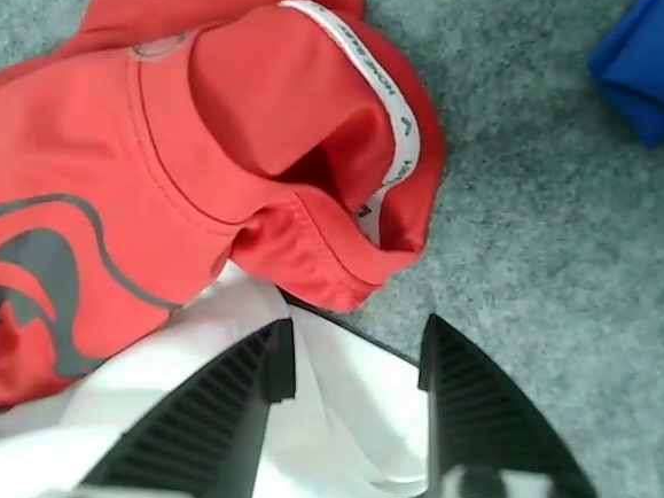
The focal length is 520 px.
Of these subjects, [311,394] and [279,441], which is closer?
[279,441]

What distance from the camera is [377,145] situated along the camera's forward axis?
0.468 ft

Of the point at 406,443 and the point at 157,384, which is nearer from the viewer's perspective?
the point at 157,384

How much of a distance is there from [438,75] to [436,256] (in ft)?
0.203

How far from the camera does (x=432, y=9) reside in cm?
17.3

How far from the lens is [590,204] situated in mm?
169

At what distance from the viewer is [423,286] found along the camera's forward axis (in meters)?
0.187

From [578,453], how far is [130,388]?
0.153 m

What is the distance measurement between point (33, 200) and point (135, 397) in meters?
0.071

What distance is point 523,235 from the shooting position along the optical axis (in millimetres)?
175

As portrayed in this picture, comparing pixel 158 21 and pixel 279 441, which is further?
pixel 158 21

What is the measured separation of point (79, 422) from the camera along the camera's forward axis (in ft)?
0.551

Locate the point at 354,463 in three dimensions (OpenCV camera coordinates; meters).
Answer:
(0.008, 0.077, 0.188)

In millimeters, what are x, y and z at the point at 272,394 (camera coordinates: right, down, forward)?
(-14, 33, 118)

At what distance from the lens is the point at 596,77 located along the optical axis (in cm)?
16.2

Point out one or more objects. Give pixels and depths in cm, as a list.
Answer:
- red shirt (133, 196): 15.3 cm
- white shirt (188, 352): 16.6 cm

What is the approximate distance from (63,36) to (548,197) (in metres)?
0.202

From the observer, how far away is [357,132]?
0.142 m
